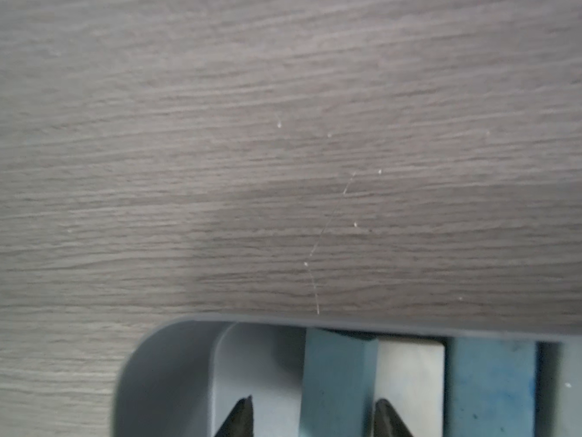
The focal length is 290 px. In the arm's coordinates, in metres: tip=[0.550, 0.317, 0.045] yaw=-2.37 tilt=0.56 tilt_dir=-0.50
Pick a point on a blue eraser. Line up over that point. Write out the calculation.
Blue eraser: pixel (334, 380)
Where the gripper would land: (323, 412)
Error right in the picture ≈ 0.004 m
Error up in the picture ≈ 0.010 m
Picture right, in the arm's axes = (cos(yaw), sin(yaw)) = (cos(-2.37), sin(-2.37)) = (-0.717, -0.697)
Picture up, in the arm's axes = (-sin(yaw), cos(yaw)) = (0.697, -0.717)
Move = error right × picture right + error up × picture up = 0.004 × (-0.717, -0.697) + 0.010 × (0.697, -0.717) = (0.004, -0.010) m
Goal = tip + move = (0.550, 0.317) + (0.004, -0.010) = (0.554, 0.307) m
Distance to move = √(0.004² + (-0.010)²) = 0.011 m
Already lined up (within 0.02 m)? 0.011 < 0.02, so yes
